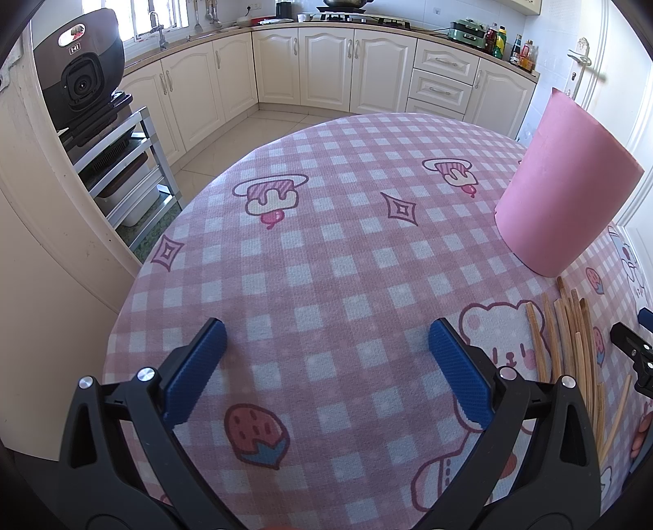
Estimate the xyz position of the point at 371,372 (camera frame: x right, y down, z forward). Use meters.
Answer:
(0.018, 0.052, 0.099)

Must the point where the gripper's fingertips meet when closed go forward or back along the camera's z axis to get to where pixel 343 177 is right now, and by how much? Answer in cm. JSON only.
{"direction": "forward", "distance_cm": 4.6}

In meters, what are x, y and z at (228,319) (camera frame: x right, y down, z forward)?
(-0.048, 0.033, 0.112)

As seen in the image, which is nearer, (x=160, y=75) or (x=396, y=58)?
(x=160, y=75)

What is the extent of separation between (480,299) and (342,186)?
11.5 cm

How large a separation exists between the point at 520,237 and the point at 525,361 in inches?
3.14

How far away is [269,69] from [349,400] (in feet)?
6.885

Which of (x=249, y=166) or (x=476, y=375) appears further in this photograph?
(x=249, y=166)

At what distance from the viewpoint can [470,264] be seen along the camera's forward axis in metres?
0.133

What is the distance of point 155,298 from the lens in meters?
0.115

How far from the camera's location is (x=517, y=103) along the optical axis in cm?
104.3

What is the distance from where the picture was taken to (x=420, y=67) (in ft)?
3.872

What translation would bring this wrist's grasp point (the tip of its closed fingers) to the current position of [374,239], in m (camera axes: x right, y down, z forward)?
(0.026, -0.042, 0.012)

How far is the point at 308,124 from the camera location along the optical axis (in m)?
1.635

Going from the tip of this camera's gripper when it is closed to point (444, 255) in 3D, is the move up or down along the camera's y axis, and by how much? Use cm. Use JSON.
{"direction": "up", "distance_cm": 3.2}

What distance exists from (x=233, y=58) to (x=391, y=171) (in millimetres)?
1831

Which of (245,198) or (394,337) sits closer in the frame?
(394,337)

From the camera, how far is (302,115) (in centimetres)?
173.7

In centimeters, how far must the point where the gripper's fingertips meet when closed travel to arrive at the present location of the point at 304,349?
2.9

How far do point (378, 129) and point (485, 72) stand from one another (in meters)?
1.533

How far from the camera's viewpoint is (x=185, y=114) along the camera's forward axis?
116.9cm

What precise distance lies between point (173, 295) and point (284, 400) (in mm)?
81

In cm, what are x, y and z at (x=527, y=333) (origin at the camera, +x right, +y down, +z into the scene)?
(11.4, 4.7, 10.5)

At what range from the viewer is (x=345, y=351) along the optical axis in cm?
10.5

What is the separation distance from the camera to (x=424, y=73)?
3.955ft

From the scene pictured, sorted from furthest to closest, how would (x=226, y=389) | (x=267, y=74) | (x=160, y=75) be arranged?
(x=267, y=74) → (x=160, y=75) → (x=226, y=389)

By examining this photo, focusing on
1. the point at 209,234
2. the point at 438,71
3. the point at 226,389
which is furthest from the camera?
the point at 438,71
